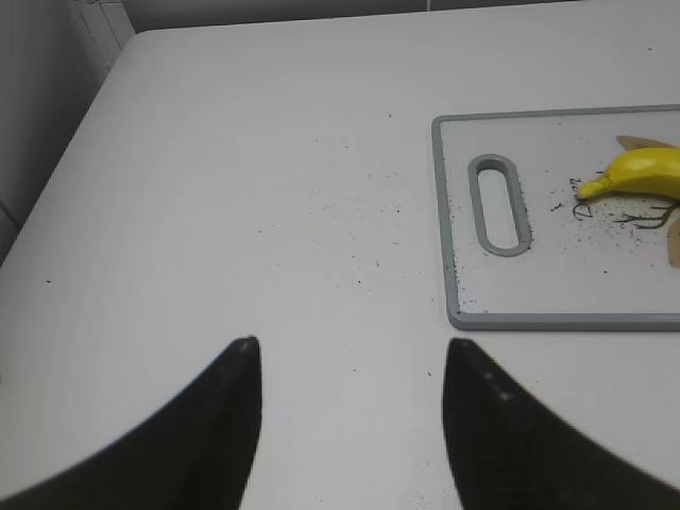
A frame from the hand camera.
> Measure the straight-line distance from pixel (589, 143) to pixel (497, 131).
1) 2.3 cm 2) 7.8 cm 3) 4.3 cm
2
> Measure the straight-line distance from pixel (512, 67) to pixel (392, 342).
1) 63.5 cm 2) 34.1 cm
2
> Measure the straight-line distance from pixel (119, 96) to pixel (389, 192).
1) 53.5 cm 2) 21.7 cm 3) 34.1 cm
3
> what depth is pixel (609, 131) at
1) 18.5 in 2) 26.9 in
1
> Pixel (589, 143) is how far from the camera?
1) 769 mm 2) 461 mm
2
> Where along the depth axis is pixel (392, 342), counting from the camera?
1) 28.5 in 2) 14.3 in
2
